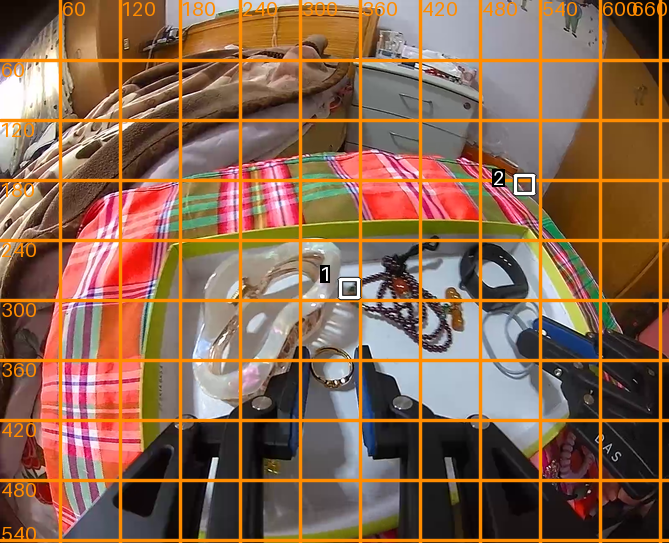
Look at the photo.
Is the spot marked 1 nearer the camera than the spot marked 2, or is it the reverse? It looks like the spot marked 1 is nearer.
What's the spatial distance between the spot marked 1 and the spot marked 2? Just about 125.1 centimeters.
